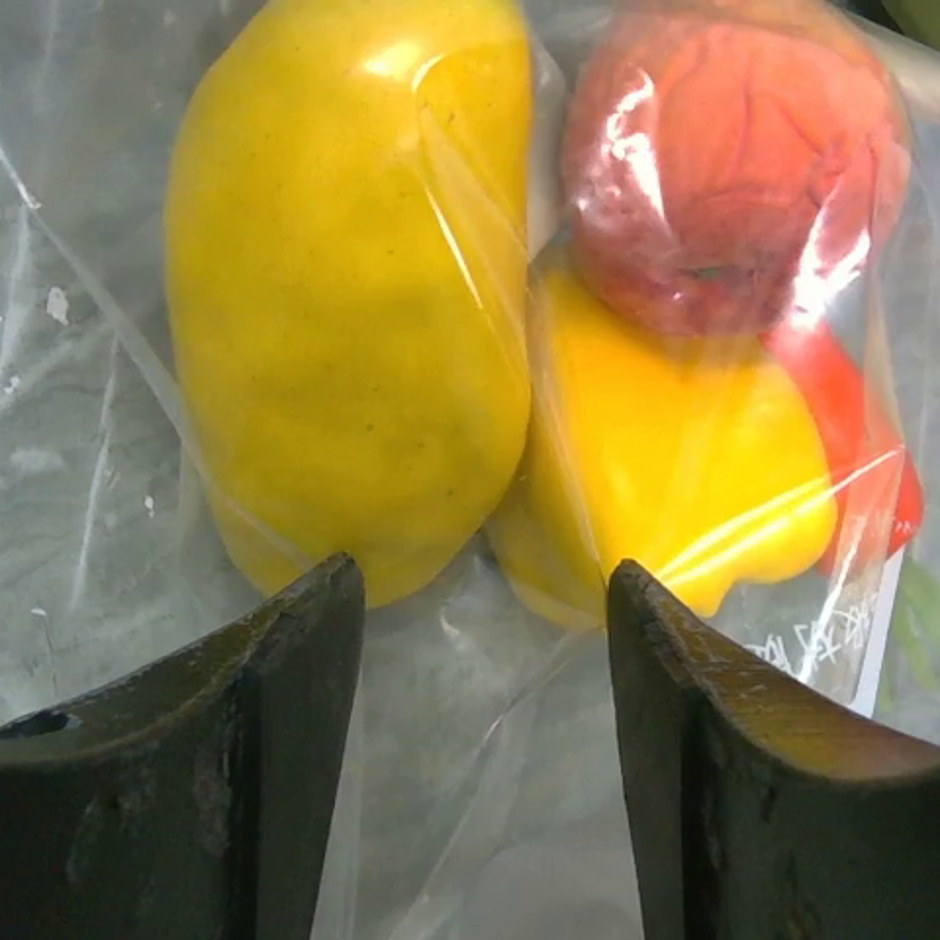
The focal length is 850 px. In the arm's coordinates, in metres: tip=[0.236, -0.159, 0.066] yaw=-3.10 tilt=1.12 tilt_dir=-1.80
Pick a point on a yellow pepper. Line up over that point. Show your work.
Yellow pepper: at (672, 478)
Where the gripper would land: (448, 576)
Error right in the picture ≈ 0.035 m
Error up in the picture ≈ 0.019 m
Picture right, in the arm's axes = (cos(yaw), sin(yaw)) = (cos(-3.10), sin(-3.10)) = (-0.999, -0.042)
Picture up, in the arm's axes = (-sin(yaw), cos(yaw)) = (0.042, -0.999)
Move = error right × picture right + error up × picture up = 0.035 × (-0.999, -0.042) + 0.019 × (0.042, -0.999) = (-0.034, -0.020) m
Target = tip + move = (0.236, -0.159) + (-0.034, -0.020) = (0.202, -0.179) m
Distance to move = √((-0.034)² + (-0.020)²) = 0.039 m
Lined up already (within 0.02 m)? 0.039 ≥ 0.02, so no
